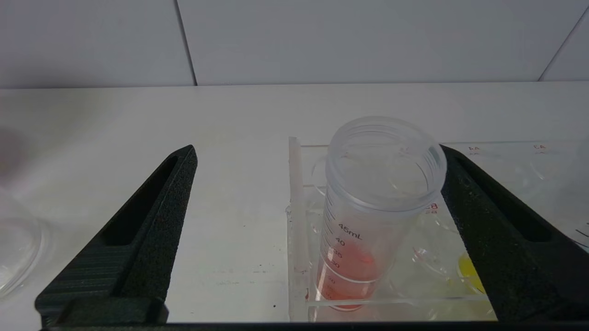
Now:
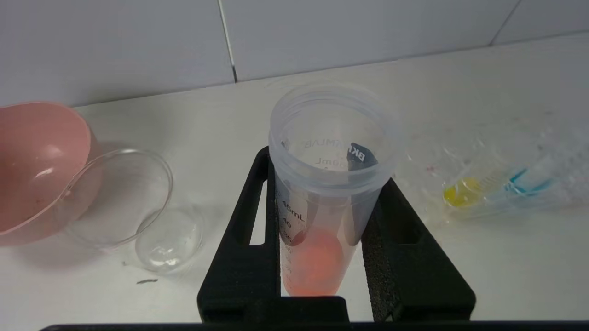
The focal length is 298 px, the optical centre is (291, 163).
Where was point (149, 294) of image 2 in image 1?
out of view
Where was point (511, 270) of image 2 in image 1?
out of view
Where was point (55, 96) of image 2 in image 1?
out of view
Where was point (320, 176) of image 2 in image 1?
moved
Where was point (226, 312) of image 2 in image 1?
on the gripper
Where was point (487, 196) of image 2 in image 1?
hidden
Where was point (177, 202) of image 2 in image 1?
[32, 213]
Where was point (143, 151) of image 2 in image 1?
[34, 142]
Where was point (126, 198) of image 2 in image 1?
out of view
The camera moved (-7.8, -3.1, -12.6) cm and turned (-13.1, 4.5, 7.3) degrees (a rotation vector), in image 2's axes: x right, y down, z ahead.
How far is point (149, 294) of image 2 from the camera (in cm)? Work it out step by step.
In image 1: out of view, so can't triangulate
Depth ≈ 28.7 cm
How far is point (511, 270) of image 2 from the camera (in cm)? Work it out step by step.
In image 1: out of view, so can't triangulate
Depth ≈ 29.5 cm
